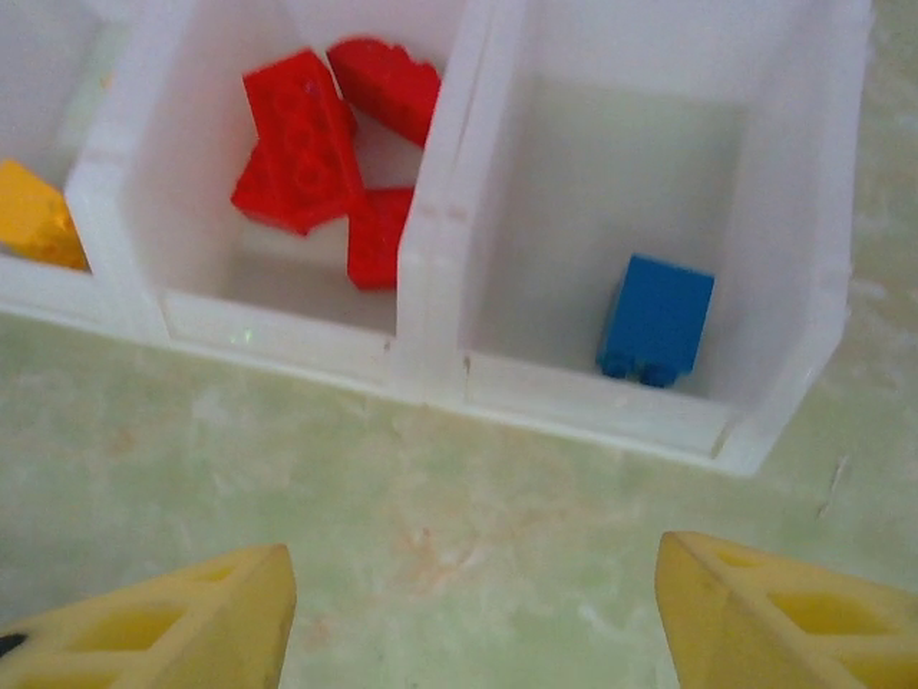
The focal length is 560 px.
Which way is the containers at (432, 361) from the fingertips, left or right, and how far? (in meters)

0.013 meters to the left

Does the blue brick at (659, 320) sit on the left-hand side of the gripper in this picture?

nope

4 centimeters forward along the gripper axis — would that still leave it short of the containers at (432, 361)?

yep

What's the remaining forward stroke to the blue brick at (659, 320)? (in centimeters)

about 12.2 centimeters

